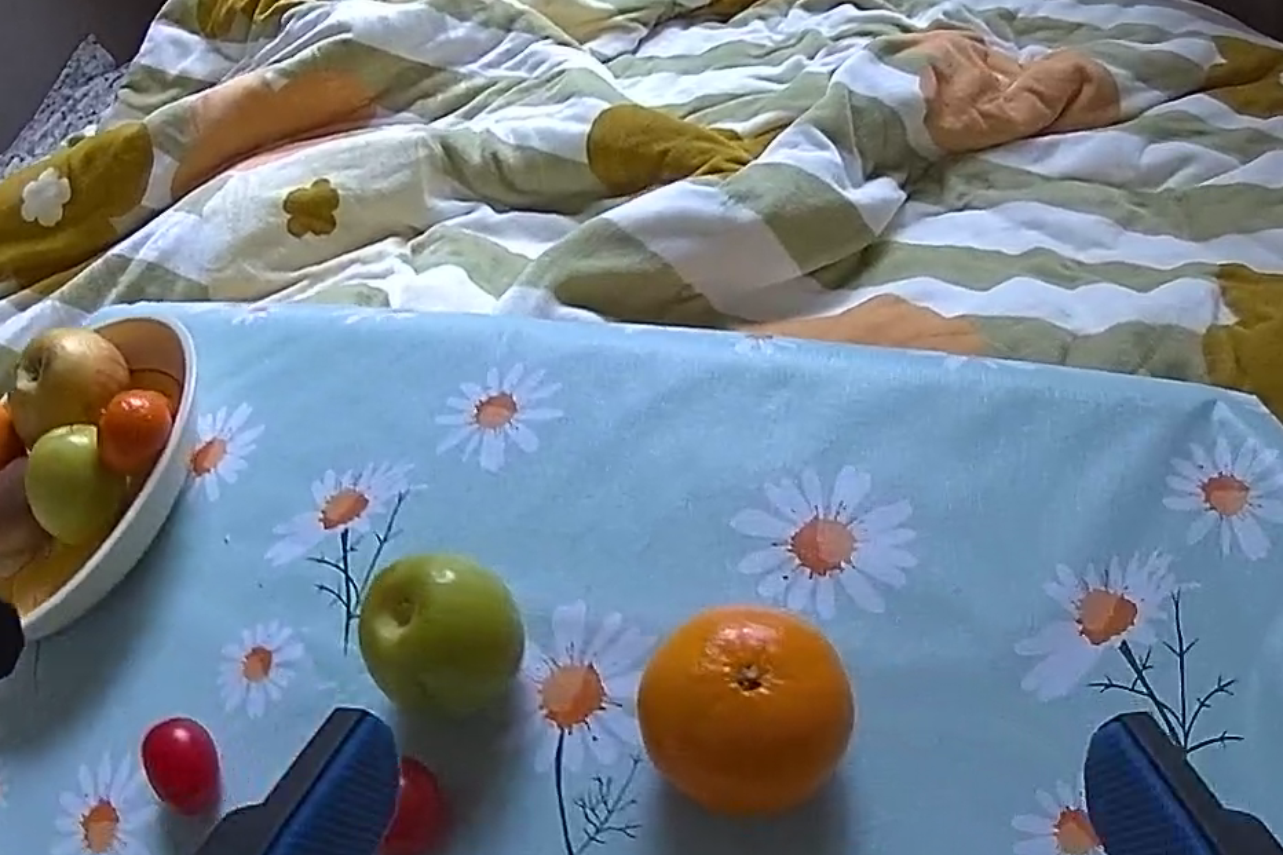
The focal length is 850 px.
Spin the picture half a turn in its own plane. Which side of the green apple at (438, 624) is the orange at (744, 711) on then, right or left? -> Left
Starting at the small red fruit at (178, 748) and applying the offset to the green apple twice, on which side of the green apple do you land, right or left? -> Right
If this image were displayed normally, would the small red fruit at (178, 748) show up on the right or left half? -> Left
